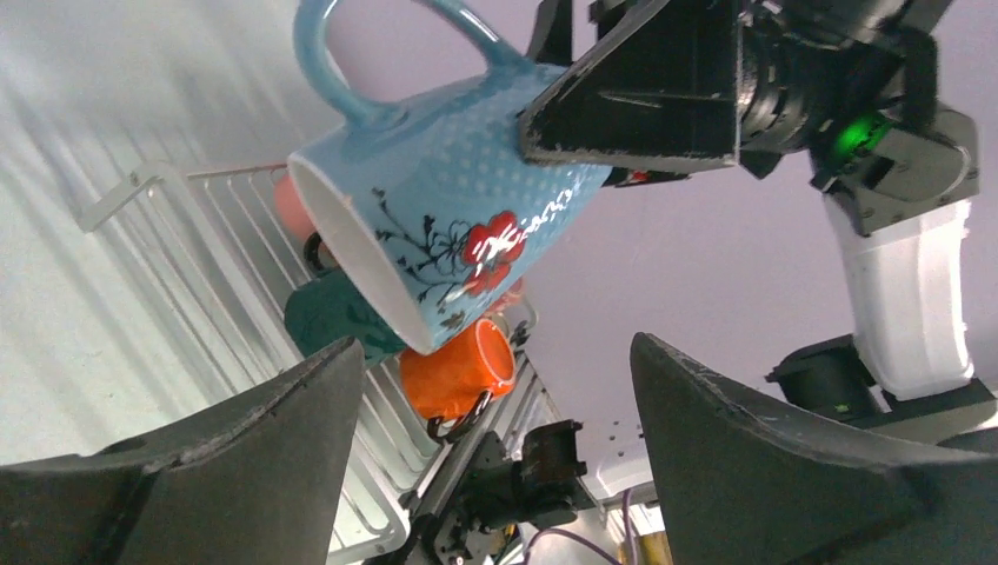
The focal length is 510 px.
Is it a move to the right to line the TCP up with the orange cup located at column 468, row 367? True or false? Answer: False
From this vantage point, how far off is the orange cup located at column 468, row 367? Reply in plain English. Answer: Roughly 18.0 inches from the viewpoint.
